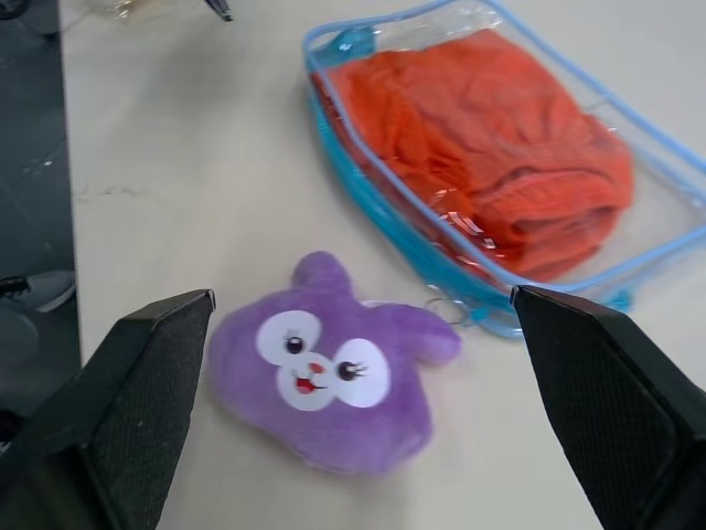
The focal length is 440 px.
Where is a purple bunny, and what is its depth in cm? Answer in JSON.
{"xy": [312, 364], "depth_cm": 17.0}
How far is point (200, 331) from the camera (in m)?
0.096
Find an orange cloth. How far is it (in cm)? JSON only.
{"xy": [464, 116], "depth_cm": 24.9}
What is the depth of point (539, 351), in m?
0.090
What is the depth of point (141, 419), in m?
0.067
